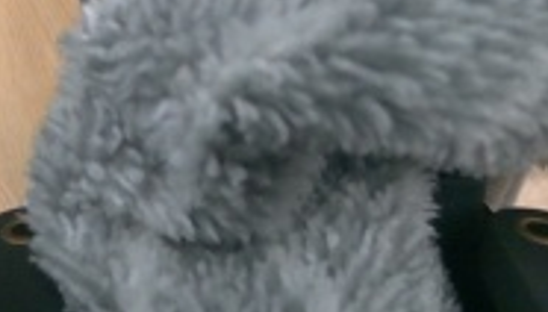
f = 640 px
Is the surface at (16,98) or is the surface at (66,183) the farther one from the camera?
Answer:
the surface at (16,98)
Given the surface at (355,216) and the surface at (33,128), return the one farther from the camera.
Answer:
the surface at (33,128)
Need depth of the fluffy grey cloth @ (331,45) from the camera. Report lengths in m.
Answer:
0.060 m
